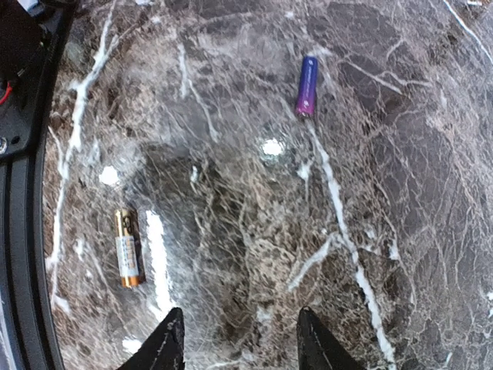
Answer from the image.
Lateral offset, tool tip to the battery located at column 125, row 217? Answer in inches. left: 2.6
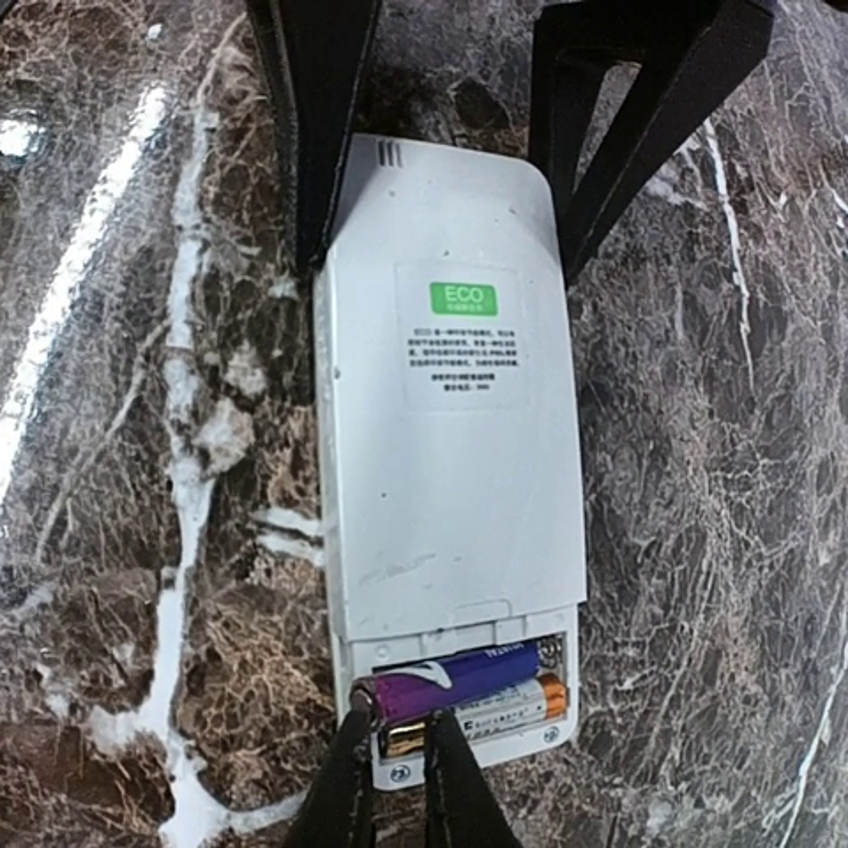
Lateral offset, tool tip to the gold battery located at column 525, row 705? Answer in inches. right: 1.1
